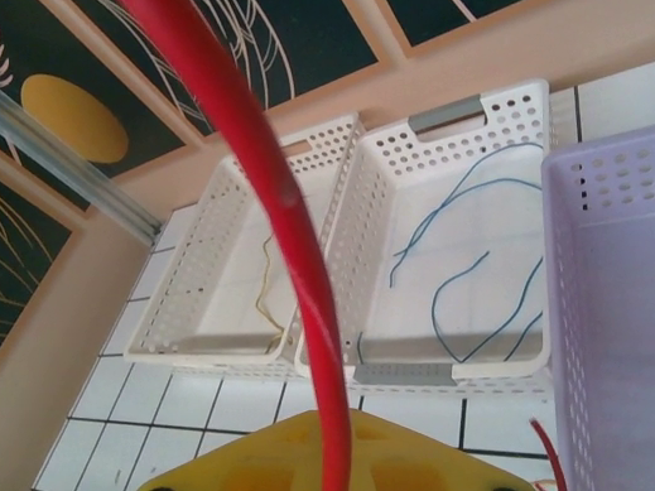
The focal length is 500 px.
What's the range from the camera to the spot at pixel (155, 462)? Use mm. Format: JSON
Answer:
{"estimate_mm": 569}
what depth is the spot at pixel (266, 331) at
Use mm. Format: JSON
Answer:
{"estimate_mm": 591}
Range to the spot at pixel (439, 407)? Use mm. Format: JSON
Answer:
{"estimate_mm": 419}
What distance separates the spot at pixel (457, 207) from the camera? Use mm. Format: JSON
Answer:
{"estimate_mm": 537}
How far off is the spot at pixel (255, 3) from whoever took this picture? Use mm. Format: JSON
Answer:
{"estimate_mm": 567}
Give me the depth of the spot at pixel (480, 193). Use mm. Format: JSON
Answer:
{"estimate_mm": 529}
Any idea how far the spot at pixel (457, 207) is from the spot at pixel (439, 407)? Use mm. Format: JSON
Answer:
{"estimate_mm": 217}
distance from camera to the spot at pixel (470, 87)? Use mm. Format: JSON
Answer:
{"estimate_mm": 593}
